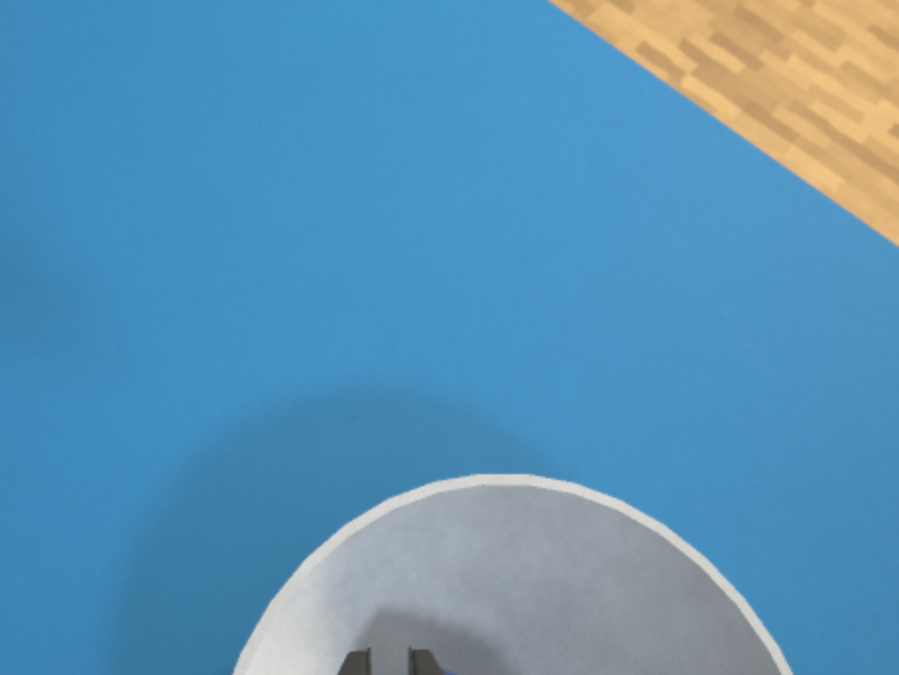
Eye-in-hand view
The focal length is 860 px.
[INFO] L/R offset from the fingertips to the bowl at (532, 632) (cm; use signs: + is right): 4.6
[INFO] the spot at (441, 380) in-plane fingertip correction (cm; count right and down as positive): [2.1, -2.5]
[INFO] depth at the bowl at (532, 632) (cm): 26.9
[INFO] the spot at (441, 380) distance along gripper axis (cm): 15.5
